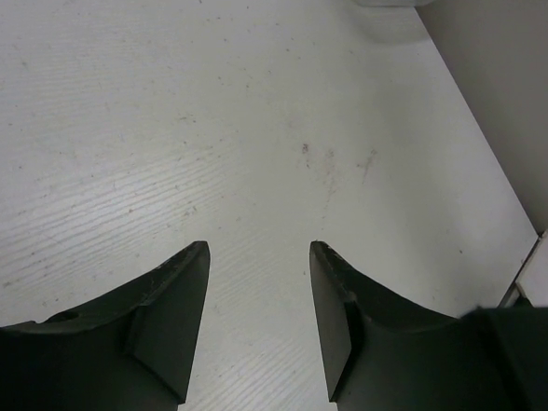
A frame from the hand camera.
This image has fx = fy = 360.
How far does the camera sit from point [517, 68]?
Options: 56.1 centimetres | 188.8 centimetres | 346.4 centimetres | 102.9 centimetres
56.1 centimetres
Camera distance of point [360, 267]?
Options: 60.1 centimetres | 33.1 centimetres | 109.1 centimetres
33.1 centimetres
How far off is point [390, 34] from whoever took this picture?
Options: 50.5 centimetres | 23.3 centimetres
50.5 centimetres
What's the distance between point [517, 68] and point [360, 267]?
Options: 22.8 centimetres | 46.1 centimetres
46.1 centimetres
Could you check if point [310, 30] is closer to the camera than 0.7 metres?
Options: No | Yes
Yes
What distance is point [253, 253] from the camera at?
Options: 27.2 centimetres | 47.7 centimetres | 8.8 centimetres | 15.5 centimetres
27.2 centimetres
